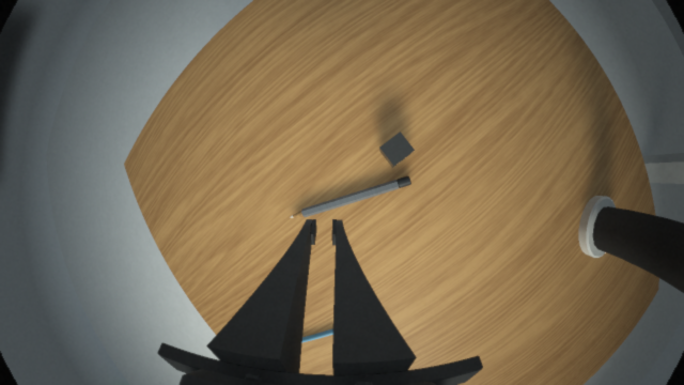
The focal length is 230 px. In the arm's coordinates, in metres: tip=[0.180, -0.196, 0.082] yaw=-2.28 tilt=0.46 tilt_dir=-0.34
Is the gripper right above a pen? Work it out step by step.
Pen: at (317, 336)
Where the gripper would land: (349, 206)
Gap right in the image ≈ -0.039 m
Gap up in the image ≈ -0.174 m
Image right, in the arm's axes = (cos(yaw), sin(yaw)) = (cos(-2.28), sin(-2.28)) = (-0.651, -0.759)
Image up, in the arm's axes = (-sin(yaw), cos(yaw)) = (0.759, -0.651)
Move = gap right * image right + gap up * image up = -0.039 * (-0.651, -0.759) + (-0.174) * (0.759, -0.651) = (-0.107, 0.143) m
New position = tip + move = (0.180, -0.196) + (-0.107, 0.143) = (0.073, -0.053) m
Distance to move = sqrt((-0.107)^2 + 0.143^2) = 0.179 m
Lined up (within 0.02 m)? 0.179 >= 0.02, so no
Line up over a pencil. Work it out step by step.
Pencil: at (354, 197)
Where the gripper would land: (349, 206)
Gap right in the image ≈ 0.007 m
Gap up in the image ≈ 0.011 m
Image right, in the arm's axes = (cos(yaw), sin(yaw)) = (cos(-2.28), sin(-2.28)) = (-0.651, -0.759)
Image up, in the arm's axes = (-sin(yaw), cos(yaw)) = (0.759, -0.651)
Move = gap right * image right + gap up * image up = 0.007 * (-0.651, -0.759) + 0.011 * (0.759, -0.651) = (0.004, -0.012) m
New position = tip + move = (0.180, -0.196) + (0.004, -0.012) = (0.184, -0.208) m
Distance to move = sqrt(0.004^2 + (-0.012)^2) = 0.013 m
Lined up before moving (within 0.02 m)? 0.013 < 0.02, so yes
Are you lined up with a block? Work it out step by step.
Block: at (397, 149)
Where the gripper would land: (349, 206)
Gap right in the image ≈ 0.051 m
Gap up in the image ≈ 0.059 m
Image right, in the arm's axes = (cos(yaw), sin(yaw)) = (cos(-2.28), sin(-2.28)) = (-0.651, -0.759)
Image up, in the arm's axes = (-sin(yaw), cos(yaw)) = (0.759, -0.651)
Move = gap right * image right + gap up * image up = 0.051 * (-0.651, -0.759) + 0.059 * (0.759, -0.651) = (0.012, -0.077) m
New position = tip + move = (0.180, -0.196) + (0.012, -0.077) = (0.192, -0.273) m
Distance to move = sqrt(0.012^2 + (-0.077)^2) = 0.078 m
Lined up (within 0.02 m)? 0.078 >= 0.02, so no
